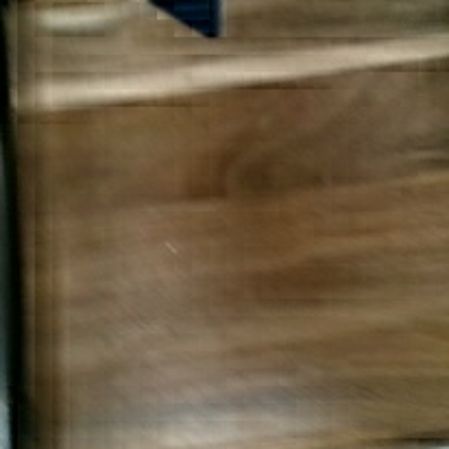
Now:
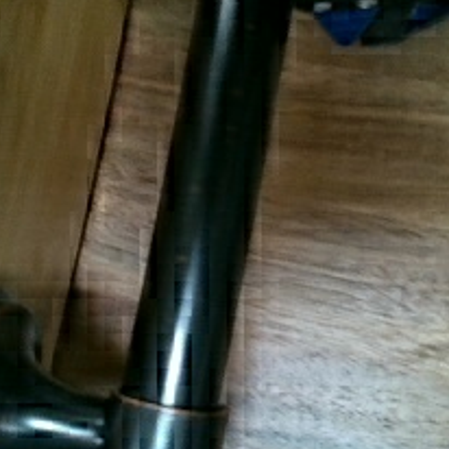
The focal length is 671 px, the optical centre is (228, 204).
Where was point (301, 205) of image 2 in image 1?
[49, 302]
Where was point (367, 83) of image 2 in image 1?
[67, 225]
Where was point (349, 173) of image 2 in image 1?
[70, 276]
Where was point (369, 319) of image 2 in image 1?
[101, 350]
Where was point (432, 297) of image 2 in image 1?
[130, 326]
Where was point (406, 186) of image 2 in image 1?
[102, 273]
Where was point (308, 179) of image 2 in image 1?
[49, 287]
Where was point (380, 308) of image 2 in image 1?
[105, 342]
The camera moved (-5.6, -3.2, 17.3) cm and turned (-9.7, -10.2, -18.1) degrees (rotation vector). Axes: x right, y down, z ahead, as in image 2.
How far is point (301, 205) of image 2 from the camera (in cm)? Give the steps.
Same point in image 1: (49, 302)
Lens distortion: small
Without the rotation = (49, 302) rotated by (9.7, 10.2, 18.1) degrees = (168, 148)
Shift in x = 168 - 301 = -133 px
Pixels from centre = 168 - 228 = -60 px
Depth = (focal length * move right - pixels from centre * move ahead) / shift = (671 * (-5.6) - (-60) * 17.3) / (-133) = (-3757.6 - (-1038)) / (-133) = -2719.6 / (-133) = 20.4 cm
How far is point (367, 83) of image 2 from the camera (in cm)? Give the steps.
Same point in image 1: (67, 225)
Lens distortion: small
Without the rotation = (67, 225) rotated by (9.7, 10.2, 18.1) degrees = (206, 81)
Shift in x = 206 - 367 = -161 px
Pixels from centre = 206 - 228 = -22 px
Depth = (focal length * move right - pixels from centre * move ahead) / shift = (671 * (-5.6) - (-22) * 17.3) / (-161) = (-3757.6 - (-380.6)) / (-161) = -3377 / (-161) = 21.0 cm
